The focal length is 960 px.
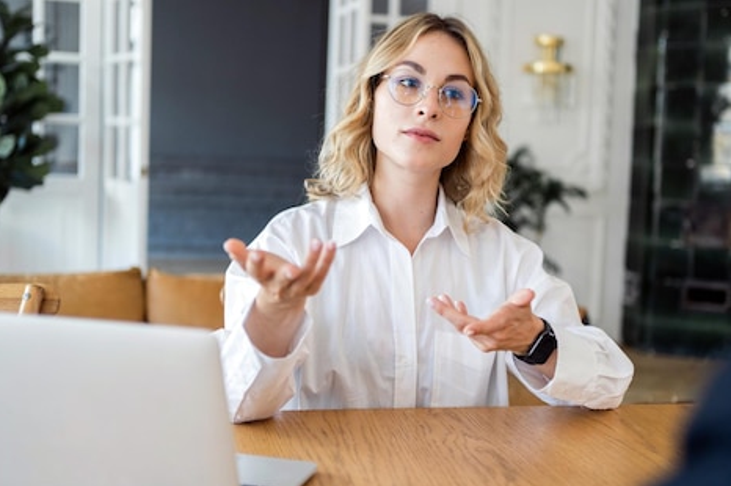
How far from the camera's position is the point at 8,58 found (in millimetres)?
5187

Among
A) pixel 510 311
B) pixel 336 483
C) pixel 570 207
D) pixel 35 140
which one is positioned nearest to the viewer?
pixel 336 483

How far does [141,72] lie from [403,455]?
4.33 m

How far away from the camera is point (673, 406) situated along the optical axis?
173 cm

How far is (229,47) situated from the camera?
12.3 meters

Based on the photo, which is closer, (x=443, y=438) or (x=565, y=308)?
(x=443, y=438)

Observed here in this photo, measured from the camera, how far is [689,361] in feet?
19.3

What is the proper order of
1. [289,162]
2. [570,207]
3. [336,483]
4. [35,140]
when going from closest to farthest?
[336,483] → [35,140] → [570,207] → [289,162]

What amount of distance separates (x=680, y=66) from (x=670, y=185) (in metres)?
0.73

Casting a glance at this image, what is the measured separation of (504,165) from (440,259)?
31cm

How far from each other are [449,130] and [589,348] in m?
0.53

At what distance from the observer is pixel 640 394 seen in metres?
4.92

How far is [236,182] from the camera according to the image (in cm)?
1210

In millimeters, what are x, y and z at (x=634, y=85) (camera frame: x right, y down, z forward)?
(1784, -1046, 6277)

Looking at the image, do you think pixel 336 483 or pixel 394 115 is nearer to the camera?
pixel 336 483

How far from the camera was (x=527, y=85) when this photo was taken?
6.27m

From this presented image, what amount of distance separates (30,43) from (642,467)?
5271 millimetres

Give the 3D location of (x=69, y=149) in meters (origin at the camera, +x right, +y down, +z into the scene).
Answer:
(-1.82, -0.58, 5.98)

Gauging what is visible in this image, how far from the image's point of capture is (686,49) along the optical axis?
18.8ft

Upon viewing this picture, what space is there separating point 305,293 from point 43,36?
5.06 meters

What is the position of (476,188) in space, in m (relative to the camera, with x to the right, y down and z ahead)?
(0.23, -0.11, 2.02)

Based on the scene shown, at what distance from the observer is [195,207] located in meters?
11.6
